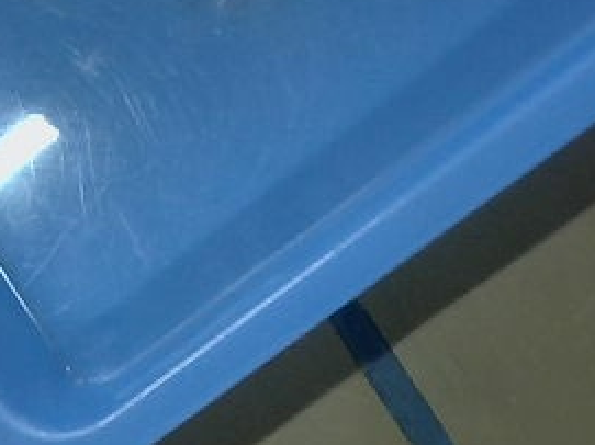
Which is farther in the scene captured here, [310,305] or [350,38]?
[350,38]

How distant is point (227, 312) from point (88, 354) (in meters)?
0.047

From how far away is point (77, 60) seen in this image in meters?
0.307

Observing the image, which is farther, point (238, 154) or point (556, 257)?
point (238, 154)

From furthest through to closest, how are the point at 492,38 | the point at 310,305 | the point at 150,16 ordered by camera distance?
1. the point at 150,16
2. the point at 492,38
3. the point at 310,305

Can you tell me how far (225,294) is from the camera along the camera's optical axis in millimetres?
290

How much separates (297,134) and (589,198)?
81 millimetres

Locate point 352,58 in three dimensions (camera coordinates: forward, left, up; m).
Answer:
(0.289, -0.015, 0.046)

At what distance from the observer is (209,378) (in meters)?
0.261

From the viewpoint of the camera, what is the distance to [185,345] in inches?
10.92

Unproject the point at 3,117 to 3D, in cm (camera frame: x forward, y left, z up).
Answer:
(31.1, 8.9, 3.2)

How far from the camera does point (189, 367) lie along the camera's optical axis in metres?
0.263

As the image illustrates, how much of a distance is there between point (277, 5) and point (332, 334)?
3.73 inches

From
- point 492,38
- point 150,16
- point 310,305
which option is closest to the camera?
point 310,305

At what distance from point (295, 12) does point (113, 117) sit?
0.062m

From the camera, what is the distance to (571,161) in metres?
0.273

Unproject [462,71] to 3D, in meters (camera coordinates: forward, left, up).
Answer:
(0.282, -0.045, 0.041)

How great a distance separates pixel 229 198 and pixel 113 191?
36mm

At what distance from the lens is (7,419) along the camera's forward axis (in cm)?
27.0

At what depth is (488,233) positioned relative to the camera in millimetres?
276

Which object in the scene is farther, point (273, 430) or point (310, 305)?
point (273, 430)

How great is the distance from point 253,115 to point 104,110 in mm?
46

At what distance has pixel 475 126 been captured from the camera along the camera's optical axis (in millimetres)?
271
